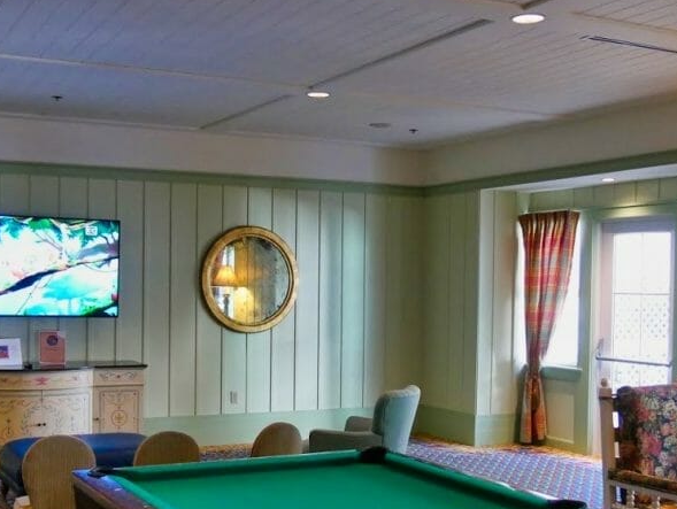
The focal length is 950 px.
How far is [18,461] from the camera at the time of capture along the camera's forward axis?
18.3ft

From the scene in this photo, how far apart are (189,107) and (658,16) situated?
3680mm

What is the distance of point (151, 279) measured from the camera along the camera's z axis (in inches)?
323

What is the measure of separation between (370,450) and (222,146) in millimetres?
5098

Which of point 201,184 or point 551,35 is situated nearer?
point 551,35

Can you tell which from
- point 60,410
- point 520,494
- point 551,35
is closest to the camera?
point 520,494

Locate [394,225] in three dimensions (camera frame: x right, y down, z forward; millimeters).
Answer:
(545, -275, 9394)

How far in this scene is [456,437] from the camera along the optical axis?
894cm

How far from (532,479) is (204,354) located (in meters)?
3.02

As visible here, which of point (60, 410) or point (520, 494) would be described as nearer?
point (520, 494)

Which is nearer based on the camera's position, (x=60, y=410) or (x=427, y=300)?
(x=60, y=410)

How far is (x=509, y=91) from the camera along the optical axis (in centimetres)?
666

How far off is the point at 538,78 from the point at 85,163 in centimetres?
383

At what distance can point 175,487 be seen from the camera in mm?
3295

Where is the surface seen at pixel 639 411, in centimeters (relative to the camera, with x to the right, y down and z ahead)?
(155, 82, 498)

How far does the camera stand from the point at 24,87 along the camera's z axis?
21.8 ft

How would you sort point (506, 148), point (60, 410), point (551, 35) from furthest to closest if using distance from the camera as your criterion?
point (506, 148) > point (60, 410) > point (551, 35)

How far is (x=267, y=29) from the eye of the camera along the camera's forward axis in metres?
5.05

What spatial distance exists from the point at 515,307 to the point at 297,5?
5040 millimetres

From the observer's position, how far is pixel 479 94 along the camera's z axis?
6780 millimetres

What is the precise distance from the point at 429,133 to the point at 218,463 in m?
5.50

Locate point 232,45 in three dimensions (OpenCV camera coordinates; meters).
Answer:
(-0.60, -1.17, 5.40)

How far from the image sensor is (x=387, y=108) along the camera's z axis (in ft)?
24.1
